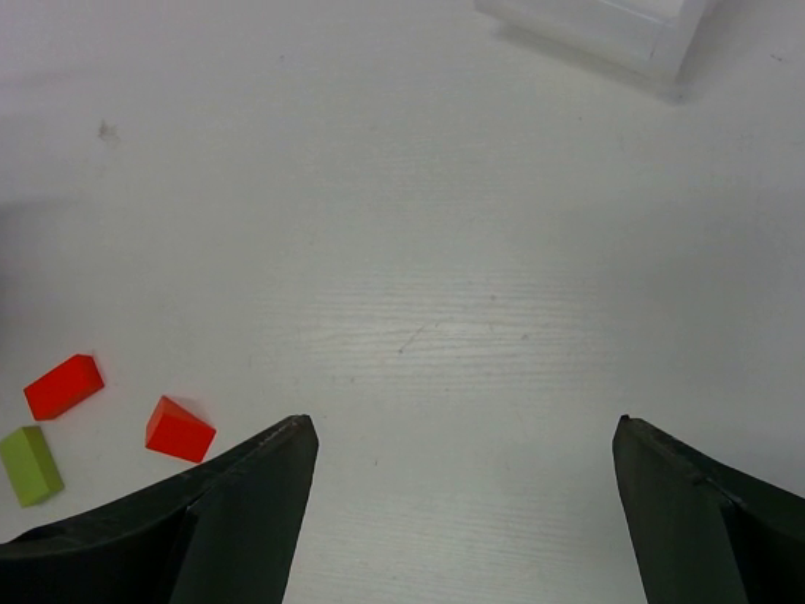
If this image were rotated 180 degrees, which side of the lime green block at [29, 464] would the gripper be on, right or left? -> left
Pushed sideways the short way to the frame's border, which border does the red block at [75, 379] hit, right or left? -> left
